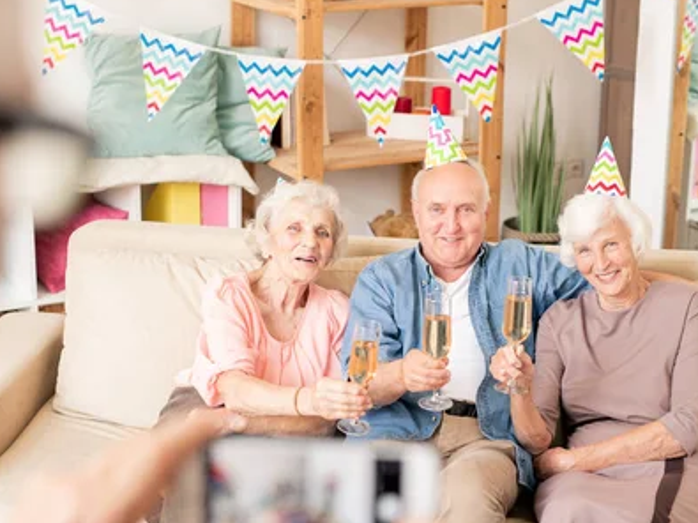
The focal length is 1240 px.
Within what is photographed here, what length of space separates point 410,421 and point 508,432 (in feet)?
0.65

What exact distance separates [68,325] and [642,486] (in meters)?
1.29

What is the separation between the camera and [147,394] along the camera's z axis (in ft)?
8.80

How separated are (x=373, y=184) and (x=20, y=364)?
6.73 feet

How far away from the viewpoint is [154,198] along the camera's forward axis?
389 centimetres

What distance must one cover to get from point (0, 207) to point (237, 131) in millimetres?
3754

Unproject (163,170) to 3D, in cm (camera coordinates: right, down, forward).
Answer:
(-56, -28, 375)

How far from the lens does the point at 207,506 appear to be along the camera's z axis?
1.83 ft

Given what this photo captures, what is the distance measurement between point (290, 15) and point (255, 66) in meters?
0.27

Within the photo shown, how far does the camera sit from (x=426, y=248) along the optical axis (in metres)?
2.65

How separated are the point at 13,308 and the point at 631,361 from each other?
6.34ft

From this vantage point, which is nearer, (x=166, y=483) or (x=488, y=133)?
(x=166, y=483)

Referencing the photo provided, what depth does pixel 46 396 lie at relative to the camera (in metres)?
2.86

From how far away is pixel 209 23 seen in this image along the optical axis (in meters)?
4.11

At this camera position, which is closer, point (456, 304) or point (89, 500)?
point (89, 500)

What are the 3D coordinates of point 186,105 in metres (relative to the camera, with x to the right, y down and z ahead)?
(-0.50, -0.48, 3.81)

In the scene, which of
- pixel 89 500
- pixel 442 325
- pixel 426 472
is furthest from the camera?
pixel 442 325

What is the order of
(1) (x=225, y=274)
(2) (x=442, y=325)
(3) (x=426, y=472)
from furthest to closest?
(1) (x=225, y=274) > (2) (x=442, y=325) > (3) (x=426, y=472)

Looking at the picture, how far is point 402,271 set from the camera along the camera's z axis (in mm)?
2602

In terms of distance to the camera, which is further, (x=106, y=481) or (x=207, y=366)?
(x=207, y=366)

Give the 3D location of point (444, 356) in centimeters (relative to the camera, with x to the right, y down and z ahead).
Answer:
(18, 18, 234)

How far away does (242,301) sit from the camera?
2558 millimetres

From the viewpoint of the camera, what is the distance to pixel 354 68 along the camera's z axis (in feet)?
11.4
